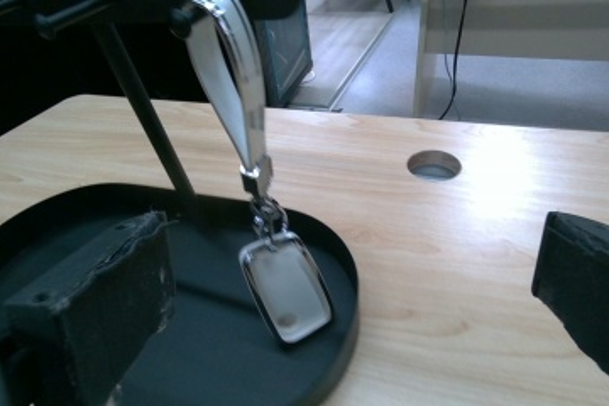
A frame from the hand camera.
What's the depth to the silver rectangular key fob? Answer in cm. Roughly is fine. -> Roughly 21 centimeters from the viewpoint.
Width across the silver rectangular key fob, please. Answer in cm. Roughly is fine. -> Approximately 4 centimeters.
